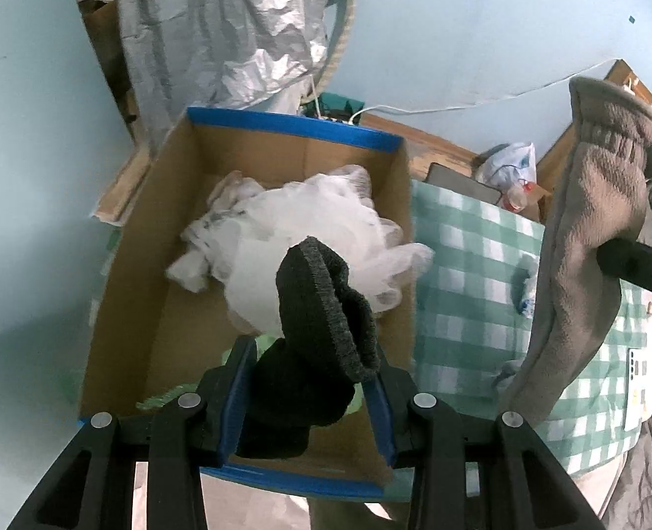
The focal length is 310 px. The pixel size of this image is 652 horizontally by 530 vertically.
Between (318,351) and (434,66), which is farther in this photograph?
(434,66)

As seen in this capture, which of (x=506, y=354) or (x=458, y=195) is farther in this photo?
(x=458, y=195)

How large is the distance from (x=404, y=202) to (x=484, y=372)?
0.220 m

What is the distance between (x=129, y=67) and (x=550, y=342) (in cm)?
39.1

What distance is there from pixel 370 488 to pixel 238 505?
35.85 inches

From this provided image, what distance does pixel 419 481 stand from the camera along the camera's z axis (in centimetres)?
5.4

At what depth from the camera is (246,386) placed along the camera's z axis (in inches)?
3.64

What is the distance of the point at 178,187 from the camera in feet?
0.913

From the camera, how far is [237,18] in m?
0.324

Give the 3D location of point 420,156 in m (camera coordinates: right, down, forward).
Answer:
(0.461, -0.521, 1.352)

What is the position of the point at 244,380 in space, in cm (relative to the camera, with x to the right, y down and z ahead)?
(-2.6, 3.8, 9.3)

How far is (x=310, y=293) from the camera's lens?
9.4 centimetres

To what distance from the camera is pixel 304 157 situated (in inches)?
12.11

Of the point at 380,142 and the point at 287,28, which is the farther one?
the point at 287,28

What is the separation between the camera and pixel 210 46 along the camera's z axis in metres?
0.314

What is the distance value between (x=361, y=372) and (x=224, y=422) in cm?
4.1

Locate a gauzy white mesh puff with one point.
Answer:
[306,232]

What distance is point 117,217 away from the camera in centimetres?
28.7
